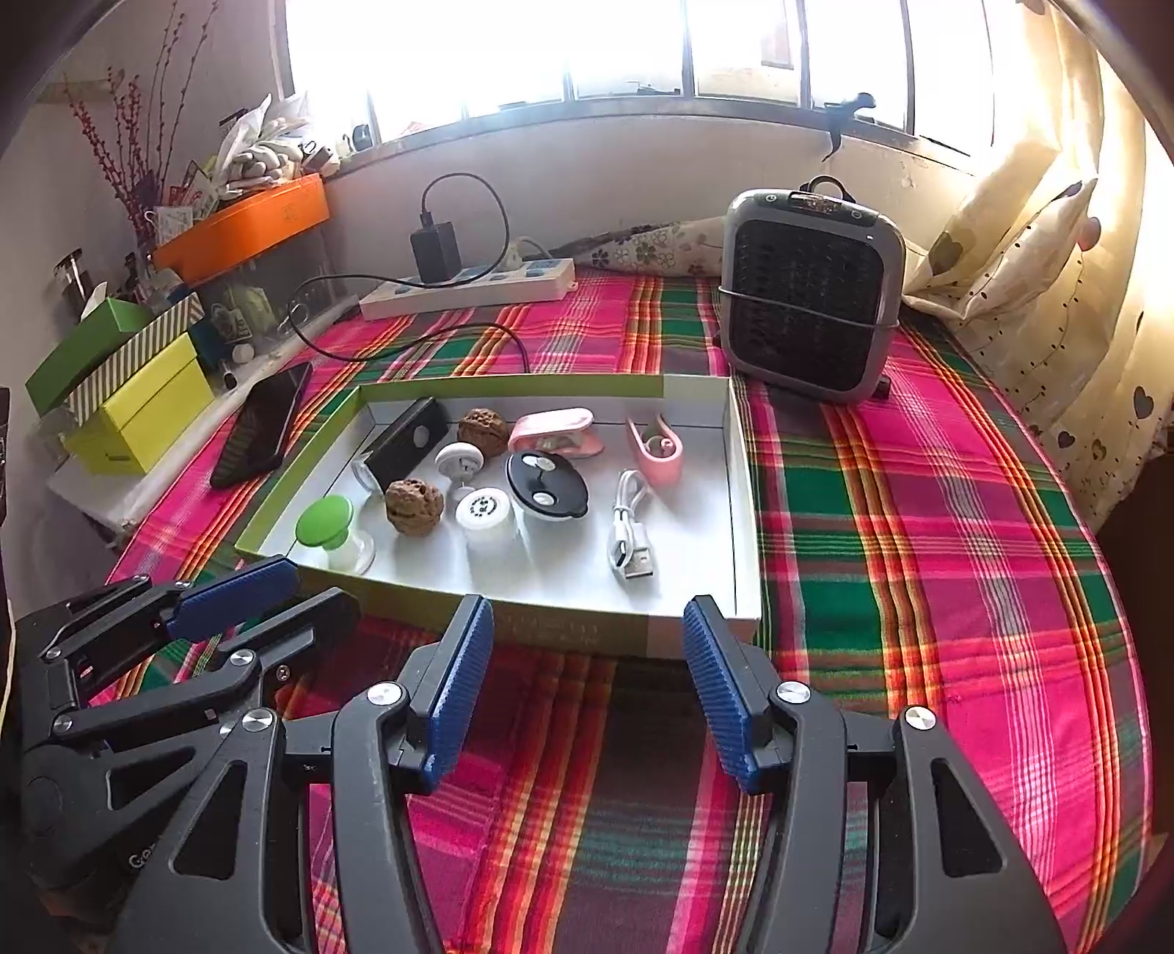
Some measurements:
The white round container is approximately 26 mm in width.
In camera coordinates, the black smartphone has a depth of 293 mm.
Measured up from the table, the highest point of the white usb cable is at 18 mm.
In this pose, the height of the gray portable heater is 131 mm.
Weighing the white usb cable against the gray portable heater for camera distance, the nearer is the white usb cable.
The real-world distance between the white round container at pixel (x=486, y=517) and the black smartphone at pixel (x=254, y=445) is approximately 246 mm.
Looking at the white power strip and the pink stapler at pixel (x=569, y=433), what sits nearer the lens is the pink stapler.
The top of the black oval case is 26 mm above the table.
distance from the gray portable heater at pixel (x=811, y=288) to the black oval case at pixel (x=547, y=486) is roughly 193 mm
